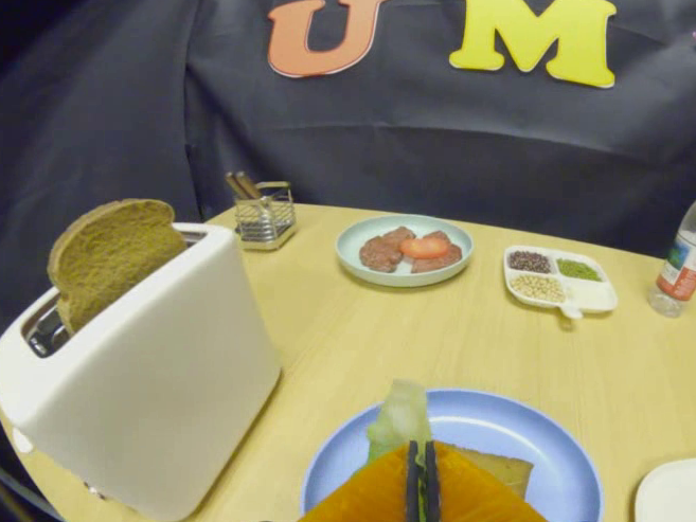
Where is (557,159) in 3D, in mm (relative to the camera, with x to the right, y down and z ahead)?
(415, -261, 585)

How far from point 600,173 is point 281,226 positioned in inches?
25.51

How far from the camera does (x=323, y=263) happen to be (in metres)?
0.519

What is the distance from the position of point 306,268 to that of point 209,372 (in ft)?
1.011

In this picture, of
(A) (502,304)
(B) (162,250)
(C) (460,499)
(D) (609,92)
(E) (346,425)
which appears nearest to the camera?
(C) (460,499)

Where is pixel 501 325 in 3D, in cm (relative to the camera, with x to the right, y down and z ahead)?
(17.2, 8.3, 35.2)

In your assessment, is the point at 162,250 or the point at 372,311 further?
the point at 372,311

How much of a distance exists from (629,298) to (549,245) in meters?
0.192

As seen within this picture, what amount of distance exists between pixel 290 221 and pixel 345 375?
0.381 meters

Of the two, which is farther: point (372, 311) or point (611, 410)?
point (372, 311)

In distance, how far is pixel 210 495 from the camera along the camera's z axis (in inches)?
7.32

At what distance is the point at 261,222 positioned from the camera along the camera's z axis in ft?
1.769

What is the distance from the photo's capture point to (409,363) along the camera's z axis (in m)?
0.308

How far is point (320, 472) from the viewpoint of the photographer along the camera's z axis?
0.193 meters

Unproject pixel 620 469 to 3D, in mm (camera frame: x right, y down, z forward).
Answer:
(201, 187, 150)

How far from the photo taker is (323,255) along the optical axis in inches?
21.30

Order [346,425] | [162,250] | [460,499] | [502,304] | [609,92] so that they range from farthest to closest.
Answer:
[609,92] > [502,304] > [346,425] > [162,250] > [460,499]

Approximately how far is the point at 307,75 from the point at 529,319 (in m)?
0.758

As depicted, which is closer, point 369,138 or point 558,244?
point 558,244

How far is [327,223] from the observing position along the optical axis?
664 mm

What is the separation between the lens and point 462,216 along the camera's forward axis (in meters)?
0.729

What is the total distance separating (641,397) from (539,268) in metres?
0.261

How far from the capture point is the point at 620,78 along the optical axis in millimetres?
435
